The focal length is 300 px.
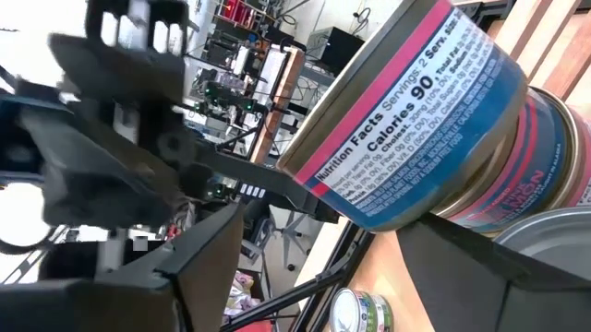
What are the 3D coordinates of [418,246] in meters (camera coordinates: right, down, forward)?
(0.039, 0.025, 0.092)

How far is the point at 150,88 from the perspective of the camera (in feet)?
0.540

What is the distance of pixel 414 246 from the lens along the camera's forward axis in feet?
0.311

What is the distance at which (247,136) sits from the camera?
1.998 meters

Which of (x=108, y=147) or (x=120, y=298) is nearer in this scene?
(x=120, y=298)

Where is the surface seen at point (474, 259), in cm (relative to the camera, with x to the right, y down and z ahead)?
(4.1, 2.1, 6.7)

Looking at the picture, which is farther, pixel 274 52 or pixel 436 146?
pixel 274 52

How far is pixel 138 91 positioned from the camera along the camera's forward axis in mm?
166

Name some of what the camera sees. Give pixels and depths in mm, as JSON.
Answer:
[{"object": "blue-red tin", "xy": [406, 111], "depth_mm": 83}]

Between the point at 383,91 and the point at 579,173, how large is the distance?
0.102m

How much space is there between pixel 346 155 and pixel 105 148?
11.5 cm

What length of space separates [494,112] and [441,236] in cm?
3.8

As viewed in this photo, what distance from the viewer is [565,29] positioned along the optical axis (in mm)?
187

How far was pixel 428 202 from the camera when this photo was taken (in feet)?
0.304

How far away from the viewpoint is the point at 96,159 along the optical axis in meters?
0.139

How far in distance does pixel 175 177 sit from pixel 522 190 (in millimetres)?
155

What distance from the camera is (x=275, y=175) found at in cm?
51.5
